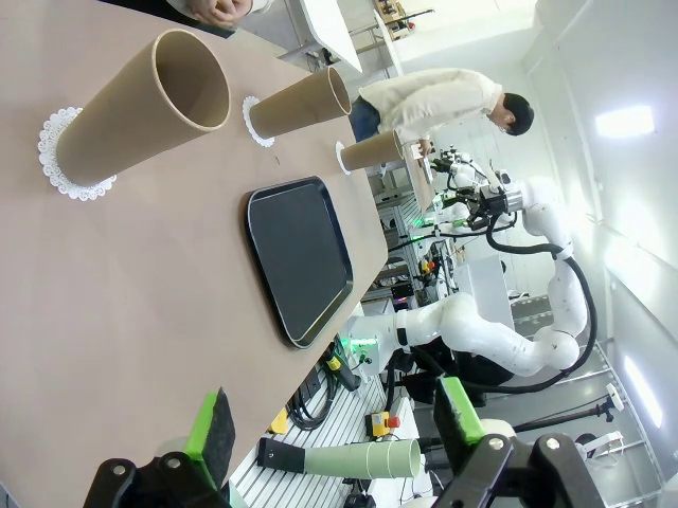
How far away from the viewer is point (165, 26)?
0.44 meters

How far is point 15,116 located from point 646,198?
3743 mm

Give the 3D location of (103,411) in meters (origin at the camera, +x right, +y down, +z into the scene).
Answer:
(-0.192, 0.125, 0.267)

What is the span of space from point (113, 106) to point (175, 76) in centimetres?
6.7

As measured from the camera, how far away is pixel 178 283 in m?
0.40

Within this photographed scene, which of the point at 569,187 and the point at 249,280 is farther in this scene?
the point at 569,187

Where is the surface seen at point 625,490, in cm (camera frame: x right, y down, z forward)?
(247.4, 192.7, 211.4)

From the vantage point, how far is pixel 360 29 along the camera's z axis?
3.69 meters

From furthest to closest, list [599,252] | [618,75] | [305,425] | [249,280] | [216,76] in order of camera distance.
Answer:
[599,252]
[618,75]
[305,425]
[249,280]
[216,76]

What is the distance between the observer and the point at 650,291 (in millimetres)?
2624

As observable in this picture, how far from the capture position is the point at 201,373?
40.0 centimetres

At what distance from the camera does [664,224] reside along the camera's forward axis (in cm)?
228.1

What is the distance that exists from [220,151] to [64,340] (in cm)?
36.9

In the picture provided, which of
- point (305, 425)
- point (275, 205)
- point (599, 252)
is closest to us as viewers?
point (275, 205)

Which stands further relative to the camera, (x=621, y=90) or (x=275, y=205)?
(x=621, y=90)

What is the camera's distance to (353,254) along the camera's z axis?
104.0 cm

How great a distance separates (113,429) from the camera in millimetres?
272

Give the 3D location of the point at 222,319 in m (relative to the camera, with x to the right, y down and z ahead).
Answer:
(-0.136, 0.071, 0.463)

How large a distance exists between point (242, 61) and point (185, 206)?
0.39 meters

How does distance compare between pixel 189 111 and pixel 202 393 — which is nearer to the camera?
pixel 189 111

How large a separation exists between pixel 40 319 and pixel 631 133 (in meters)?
3.74

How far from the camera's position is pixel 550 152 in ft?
13.31

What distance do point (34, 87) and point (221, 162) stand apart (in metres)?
0.31
